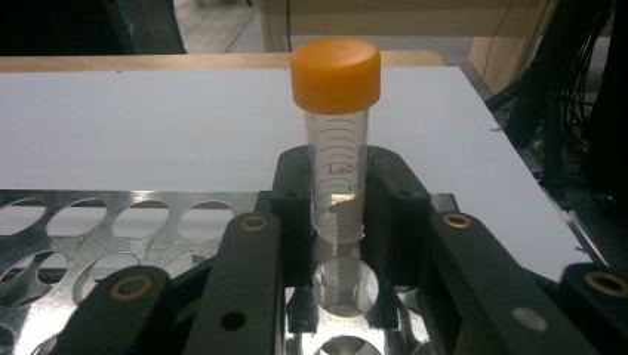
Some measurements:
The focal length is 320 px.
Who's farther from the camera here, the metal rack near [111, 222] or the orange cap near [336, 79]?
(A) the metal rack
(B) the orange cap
A
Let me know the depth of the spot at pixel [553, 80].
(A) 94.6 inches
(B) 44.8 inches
B
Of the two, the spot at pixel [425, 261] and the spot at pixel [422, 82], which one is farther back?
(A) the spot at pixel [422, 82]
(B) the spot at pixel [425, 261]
A
